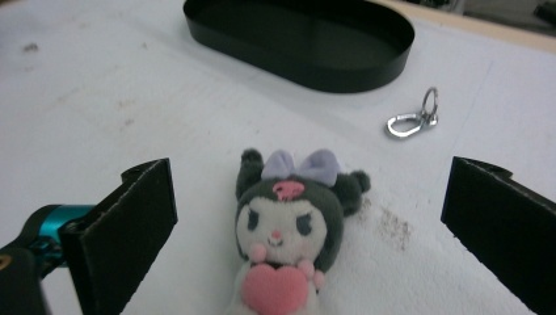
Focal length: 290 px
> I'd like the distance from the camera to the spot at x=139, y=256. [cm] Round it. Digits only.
7
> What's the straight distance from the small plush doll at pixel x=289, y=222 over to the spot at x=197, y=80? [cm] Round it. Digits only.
22
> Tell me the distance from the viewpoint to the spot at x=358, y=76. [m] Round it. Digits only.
0.27
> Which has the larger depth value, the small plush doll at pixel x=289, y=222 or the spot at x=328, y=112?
spot at x=328, y=112
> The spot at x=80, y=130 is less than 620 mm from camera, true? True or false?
true
